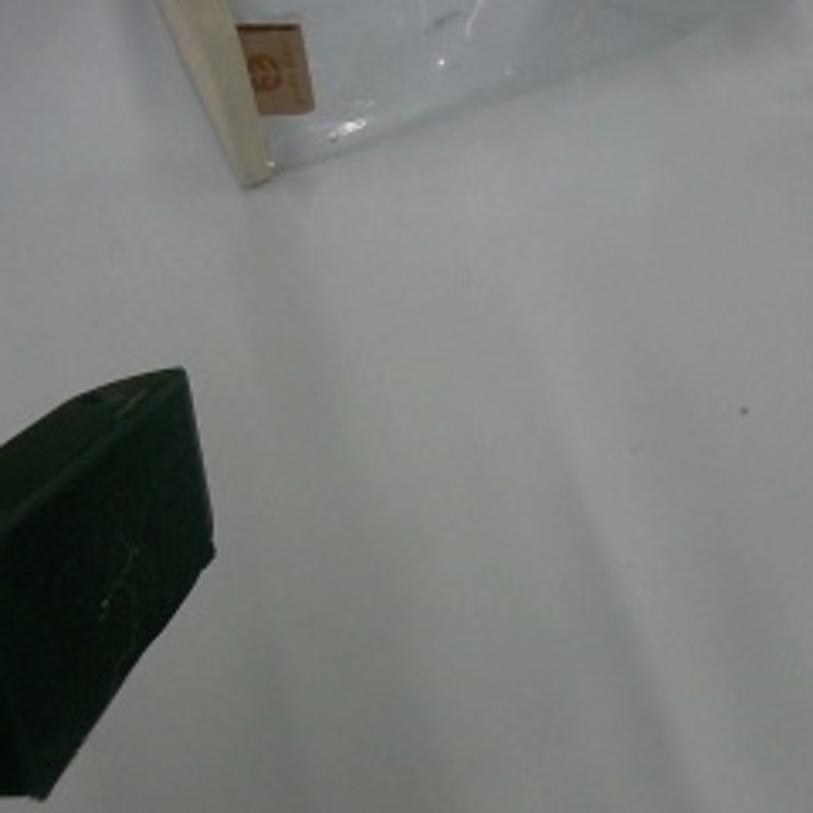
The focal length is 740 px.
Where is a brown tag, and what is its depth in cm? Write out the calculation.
Location: (276, 55)
Edge pixels: (250, 73), (307, 62)
Apparent size = sqrt((307 - 250)^2 + (73 - 62)^2) = 58 px
Actual size ≈ 1.7 cm
Distance = focal length * actual size / apparent size = 740 * 1.7 / 58 = 21.7 cm
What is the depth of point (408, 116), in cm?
26.2
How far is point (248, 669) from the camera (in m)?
0.209
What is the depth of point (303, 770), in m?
0.201
